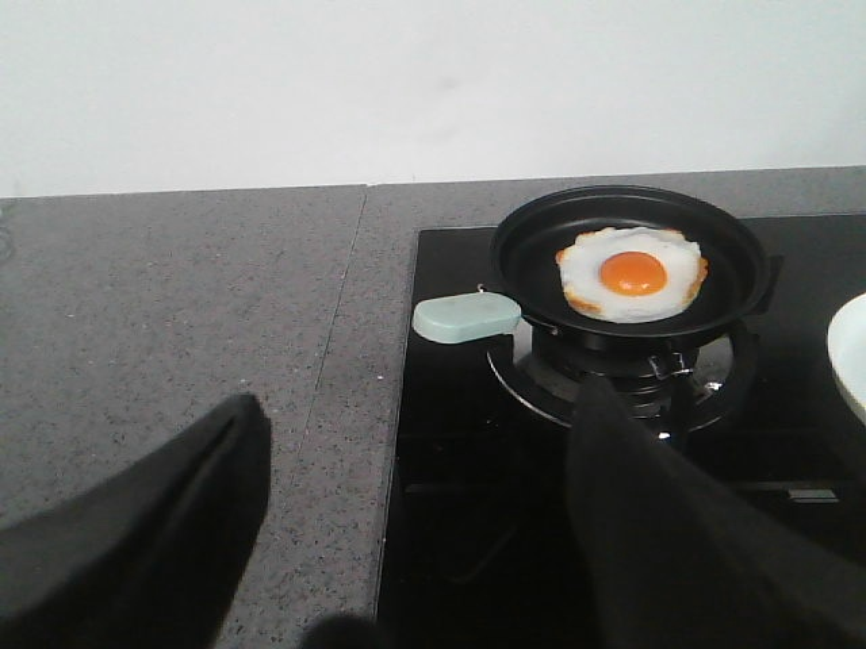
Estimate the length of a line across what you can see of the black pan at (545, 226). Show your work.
Real size: about 15.9 cm
Edge pixels: (494, 269), (769, 265)
Size in pixels = sqrt((769 - 494)^2 + (269 - 265)^2) = 275 px
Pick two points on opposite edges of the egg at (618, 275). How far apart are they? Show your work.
Real size: about 8.8 cm
Edge pixels: (560, 275), (705, 275)
Size in pixels = 705 - 560 = 145 px
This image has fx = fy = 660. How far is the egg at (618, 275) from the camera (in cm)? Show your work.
Distance = focal length * real size / size in pixels = 660 * 8.8 / 145 = 40.1 cm
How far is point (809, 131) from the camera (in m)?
0.65
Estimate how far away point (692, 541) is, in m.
0.08
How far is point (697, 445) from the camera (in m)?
0.40
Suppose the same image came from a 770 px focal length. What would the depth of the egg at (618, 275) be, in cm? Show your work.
Distance = focal length * real size / size in pixels = 770 * 8.8 / 145 = 46.7 cm
